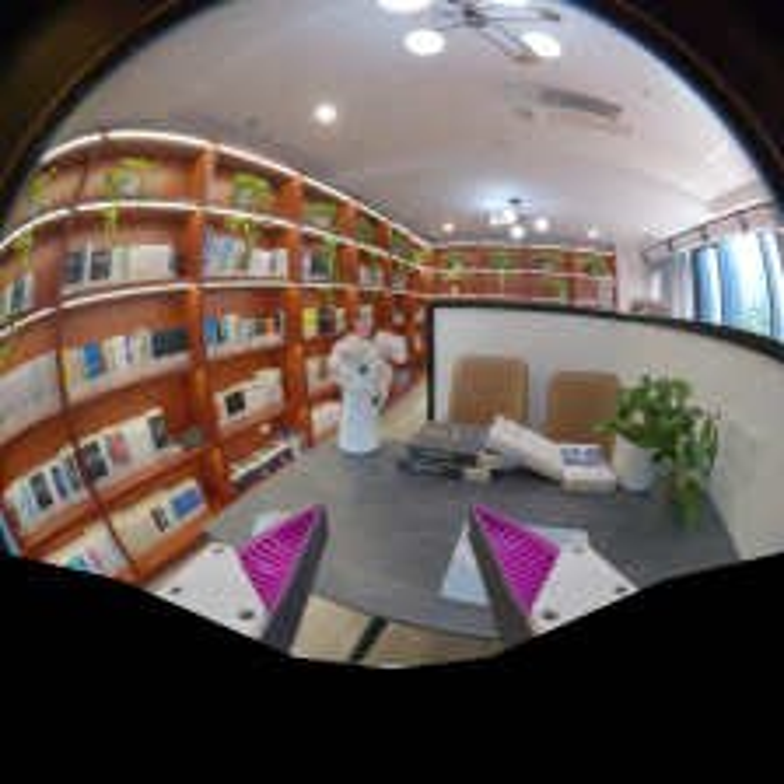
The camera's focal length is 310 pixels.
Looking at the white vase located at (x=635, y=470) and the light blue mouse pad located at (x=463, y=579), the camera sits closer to the light blue mouse pad.
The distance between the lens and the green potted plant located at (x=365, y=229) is 278 cm.
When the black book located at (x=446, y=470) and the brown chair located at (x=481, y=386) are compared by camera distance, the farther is the brown chair.
